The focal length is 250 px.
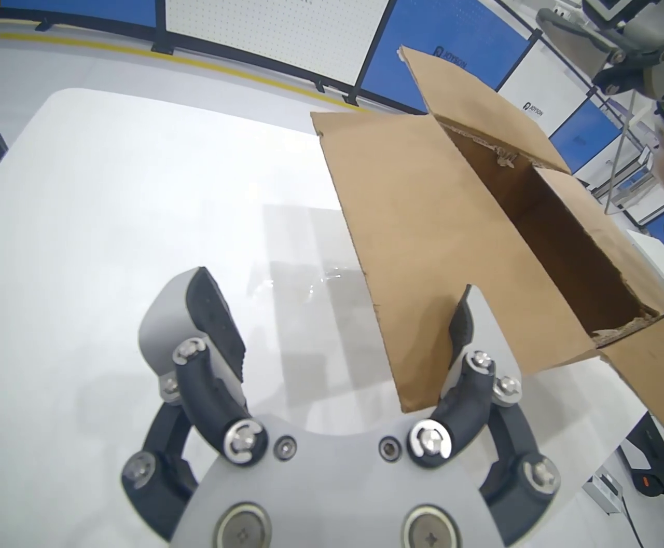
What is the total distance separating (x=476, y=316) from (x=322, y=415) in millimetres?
164

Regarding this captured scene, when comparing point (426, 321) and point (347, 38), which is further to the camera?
point (347, 38)

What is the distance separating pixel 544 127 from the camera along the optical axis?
294.2cm

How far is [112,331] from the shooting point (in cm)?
18.1

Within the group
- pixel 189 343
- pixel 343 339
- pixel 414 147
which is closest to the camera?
pixel 189 343

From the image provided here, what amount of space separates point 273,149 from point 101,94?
0.236 metres

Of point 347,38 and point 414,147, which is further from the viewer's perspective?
point 347,38

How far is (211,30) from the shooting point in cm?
158.3

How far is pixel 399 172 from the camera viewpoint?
19.4cm

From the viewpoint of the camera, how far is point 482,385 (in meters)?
0.075

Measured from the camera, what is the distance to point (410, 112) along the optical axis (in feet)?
8.081

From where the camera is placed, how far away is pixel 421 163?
0.662 ft

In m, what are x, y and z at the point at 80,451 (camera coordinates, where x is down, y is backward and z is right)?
(0.112, -0.141, -0.164)

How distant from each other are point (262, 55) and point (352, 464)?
2482 mm

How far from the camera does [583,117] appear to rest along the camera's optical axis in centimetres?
287.8

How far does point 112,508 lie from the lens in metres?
0.133

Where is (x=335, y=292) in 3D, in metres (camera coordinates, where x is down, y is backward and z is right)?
(0.021, -0.278, -0.004)

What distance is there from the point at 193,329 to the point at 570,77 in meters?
4.036

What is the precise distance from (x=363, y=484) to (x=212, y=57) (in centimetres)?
253.8

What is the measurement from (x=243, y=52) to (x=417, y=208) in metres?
2.349

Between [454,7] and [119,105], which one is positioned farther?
[454,7]

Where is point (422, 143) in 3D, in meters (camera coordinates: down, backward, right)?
(-0.114, -0.214, 0.072)

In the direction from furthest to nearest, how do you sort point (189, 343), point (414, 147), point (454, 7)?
point (454, 7)
point (414, 147)
point (189, 343)
